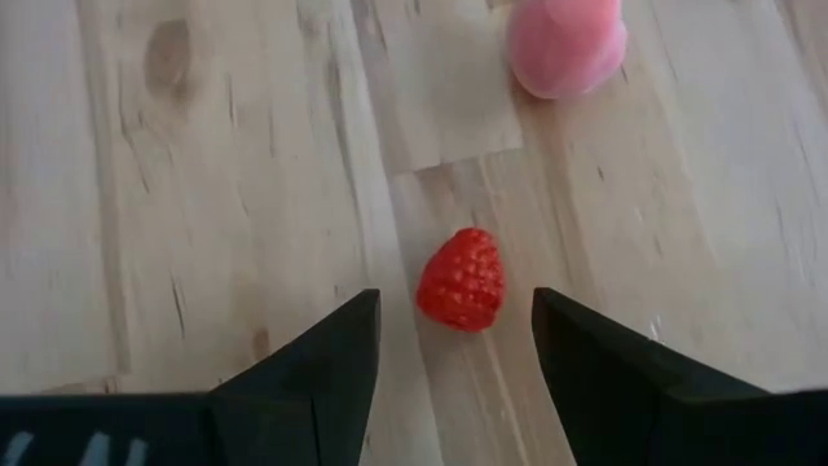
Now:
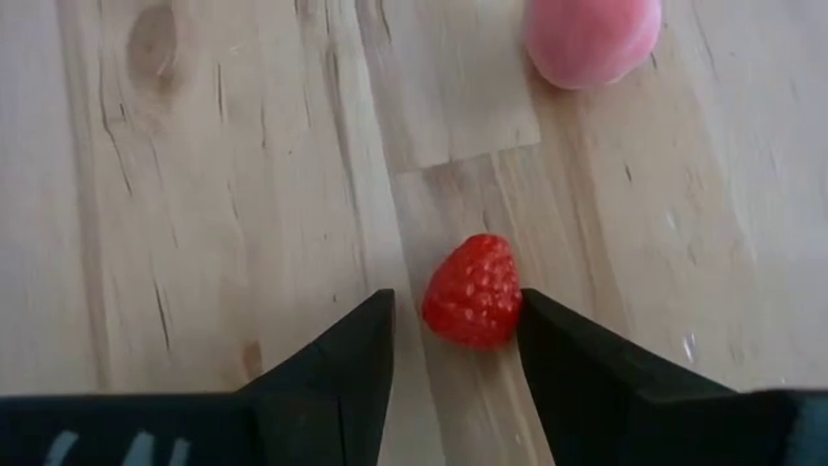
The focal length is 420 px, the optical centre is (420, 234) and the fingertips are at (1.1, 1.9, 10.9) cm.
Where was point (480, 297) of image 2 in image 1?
[467, 283]
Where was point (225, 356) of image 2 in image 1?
[236, 343]
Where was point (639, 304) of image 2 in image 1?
[611, 289]
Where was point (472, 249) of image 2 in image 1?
[461, 241]
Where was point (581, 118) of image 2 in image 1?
[559, 125]
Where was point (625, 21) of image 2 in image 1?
[593, 39]
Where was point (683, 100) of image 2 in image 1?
[650, 108]
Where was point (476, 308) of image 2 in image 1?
[464, 292]
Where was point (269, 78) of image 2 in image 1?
[276, 88]
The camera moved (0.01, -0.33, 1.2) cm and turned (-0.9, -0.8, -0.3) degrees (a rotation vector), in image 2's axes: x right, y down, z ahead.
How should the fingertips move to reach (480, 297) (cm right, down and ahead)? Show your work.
In image 1: (467, 283)
Lens distortion: small
Without the rotation = (467, 283) rotated by (0.9, 0.8, 0.3) degrees = (473, 277)
Parallax in y = 277 - 297 = -20 px
Pixels from centre = 277 - 234 = 43 px
Depth = (focal length * move down - pixels from centre * move ahead) / parallax = (420 * (-0.33) - 43 * 1.2) / (-20) = (-138.6 - 51.6) / (-20) = -190.2 / (-20) = 9.5 cm
Right of the camera = (x - centre x) * depth / focal length = (480 - 420) * 9.5 / 420 = 1.4 cm
Down from the camera = (y - centre y) * depth / focal length = (297 - 234) * 9.5 / 420 = 1.4 cm
Offset = (right, down, depth) - fingertips = (1.4, 1.4, 9.5) - (1.1, 1.9, 10.9) = (0.3, -0.5, -1.4) cm
Between the fingers? yes
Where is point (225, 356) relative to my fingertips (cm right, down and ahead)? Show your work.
In image 1: (236, 343)
Lens distortion: small
Without the rotation = (236, 343) rotated by (0.9, 0.8, 0.3) degrees = (243, 334)
Parallax in y = 334 - 356 = -22 px
Pixels from centre = 334 - 234 = 100 px
Depth = (focal length * move down - pixels from centre * move ahead) / parallax = (420 * (-0.33) - 100 * 1.2) / (-22) = (-138.6 - 120) / (-22) = -258.6 / (-22) = 11.8 cm
Right of the camera = (x - centre x) * depth / focal length = (225 - 420) * 11.8 / 420 = -5.5 cm
Down from the camera = (y - centre y) * depth / focal length = (356 - 234) * 11.8 / 420 = 3.4 cm
Offset = (right, down, depth) - fingertips = (-5.5, 3.4, 11.8) - (1.1, 1.9, 10.9) = (-6.6, 1.5, 0.9) cm
Between the fingers? no
